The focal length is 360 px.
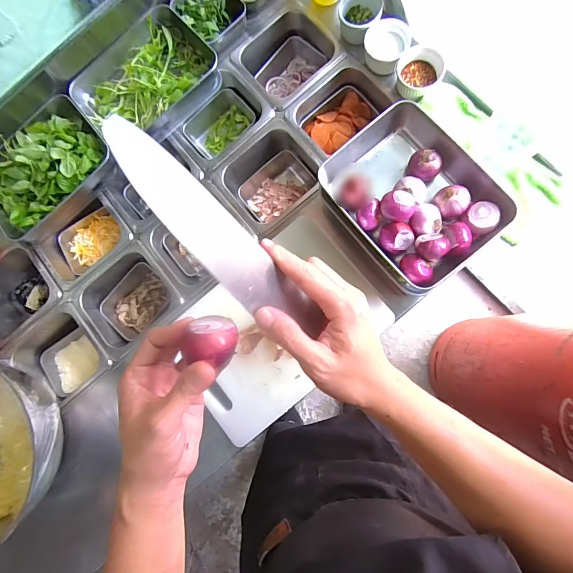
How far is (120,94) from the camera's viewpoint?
0.71 metres

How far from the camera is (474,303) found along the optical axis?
1.35 metres

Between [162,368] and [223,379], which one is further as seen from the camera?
[223,379]

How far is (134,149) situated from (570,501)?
16.75 inches

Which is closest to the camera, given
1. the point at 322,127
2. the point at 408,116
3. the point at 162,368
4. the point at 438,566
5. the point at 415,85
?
the point at 438,566

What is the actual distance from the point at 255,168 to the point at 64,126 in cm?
37.0

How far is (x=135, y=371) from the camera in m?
0.32

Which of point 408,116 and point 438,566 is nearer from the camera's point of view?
point 438,566

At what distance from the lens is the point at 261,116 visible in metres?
0.68

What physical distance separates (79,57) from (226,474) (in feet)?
4.58

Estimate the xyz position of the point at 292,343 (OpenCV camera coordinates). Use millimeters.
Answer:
(5, 45, 284)

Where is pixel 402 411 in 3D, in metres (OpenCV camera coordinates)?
(0.099, 0.107, 0.307)

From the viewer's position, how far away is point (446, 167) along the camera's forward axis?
1.898 ft

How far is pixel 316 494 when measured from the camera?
488 millimetres

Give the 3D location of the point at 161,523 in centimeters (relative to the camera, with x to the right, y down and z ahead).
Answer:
(-10.6, 20.2, 30.6)

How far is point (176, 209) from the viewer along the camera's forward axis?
235mm

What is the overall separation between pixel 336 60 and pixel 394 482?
2.346ft

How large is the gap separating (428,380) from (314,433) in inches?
31.00

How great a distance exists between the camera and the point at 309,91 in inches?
26.45

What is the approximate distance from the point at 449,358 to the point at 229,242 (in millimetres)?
1055

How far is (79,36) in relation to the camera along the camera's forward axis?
2.283 ft

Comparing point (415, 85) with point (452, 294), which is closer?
point (415, 85)

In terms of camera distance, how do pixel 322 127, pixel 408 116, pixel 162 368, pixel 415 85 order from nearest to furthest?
pixel 162 368 < pixel 408 116 < pixel 415 85 < pixel 322 127
